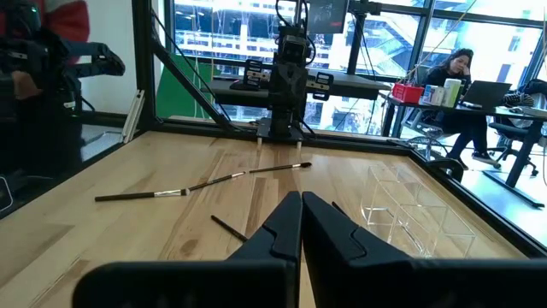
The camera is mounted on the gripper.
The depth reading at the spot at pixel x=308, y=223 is 89 millimeters.
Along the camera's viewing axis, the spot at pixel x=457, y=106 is 2234 millimeters out.
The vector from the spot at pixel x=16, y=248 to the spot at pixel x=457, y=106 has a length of 2651 millimeters.
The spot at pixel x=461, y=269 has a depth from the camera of 35 millimeters.
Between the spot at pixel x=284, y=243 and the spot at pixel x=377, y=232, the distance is 393 millimeters.
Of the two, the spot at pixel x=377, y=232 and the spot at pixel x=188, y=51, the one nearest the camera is the spot at pixel x=377, y=232.
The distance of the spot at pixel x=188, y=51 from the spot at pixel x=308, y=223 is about 3694 millimeters.
